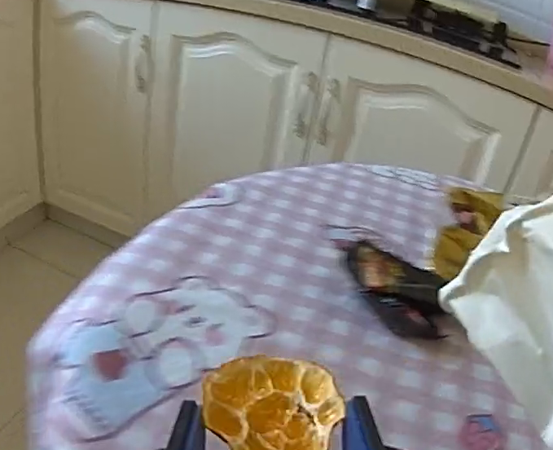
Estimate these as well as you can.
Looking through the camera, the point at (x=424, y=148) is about 92.3 centimeters away.
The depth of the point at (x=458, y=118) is 86.9 centimeters.
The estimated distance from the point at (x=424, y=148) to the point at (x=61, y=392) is 83.2 centimeters.
